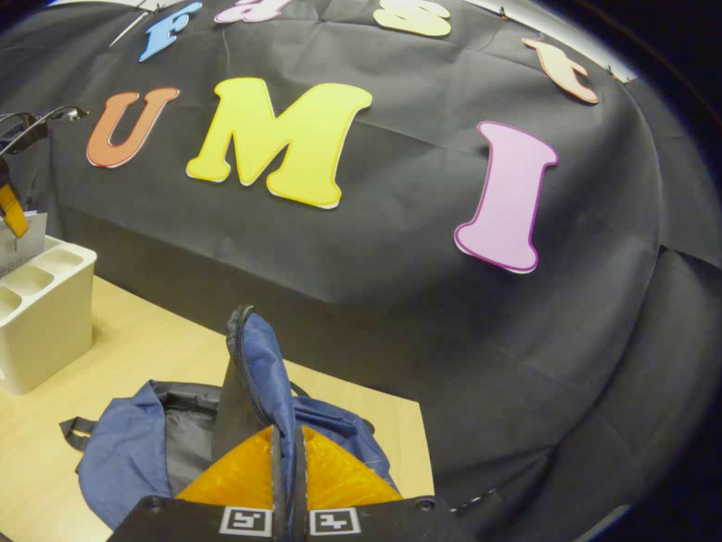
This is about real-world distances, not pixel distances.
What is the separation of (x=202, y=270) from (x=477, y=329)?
1.873ft

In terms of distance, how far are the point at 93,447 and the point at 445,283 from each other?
592mm

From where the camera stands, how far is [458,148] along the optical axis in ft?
1.636

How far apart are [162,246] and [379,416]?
626 mm

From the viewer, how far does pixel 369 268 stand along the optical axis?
541mm

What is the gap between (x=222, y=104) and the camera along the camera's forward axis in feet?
1.753

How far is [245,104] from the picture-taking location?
0.533 meters

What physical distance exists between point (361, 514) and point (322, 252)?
51.0 centimetres

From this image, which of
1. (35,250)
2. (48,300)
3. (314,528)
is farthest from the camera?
(35,250)

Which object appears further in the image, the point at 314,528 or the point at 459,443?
the point at 459,443

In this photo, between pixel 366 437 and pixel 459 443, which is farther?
pixel 459 443

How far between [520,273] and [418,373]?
29.9cm

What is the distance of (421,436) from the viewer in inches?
19.39

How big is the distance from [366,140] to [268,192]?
0.217m

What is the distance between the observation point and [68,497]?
0.327ft

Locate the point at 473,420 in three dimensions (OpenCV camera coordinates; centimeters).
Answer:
(27.0, 34.5, 55.5)

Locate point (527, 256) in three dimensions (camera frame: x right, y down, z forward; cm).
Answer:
(30.3, -4.3, 48.7)

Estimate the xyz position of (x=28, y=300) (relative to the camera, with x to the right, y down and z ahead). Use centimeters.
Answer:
(-38.9, 1.4, 19.1)

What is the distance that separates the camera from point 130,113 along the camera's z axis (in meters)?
0.541

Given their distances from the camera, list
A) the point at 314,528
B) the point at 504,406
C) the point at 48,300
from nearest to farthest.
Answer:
1. the point at 314,528
2. the point at 48,300
3. the point at 504,406

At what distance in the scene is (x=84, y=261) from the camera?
31.1cm

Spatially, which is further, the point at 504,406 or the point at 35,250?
the point at 504,406

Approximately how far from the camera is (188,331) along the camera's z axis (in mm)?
555
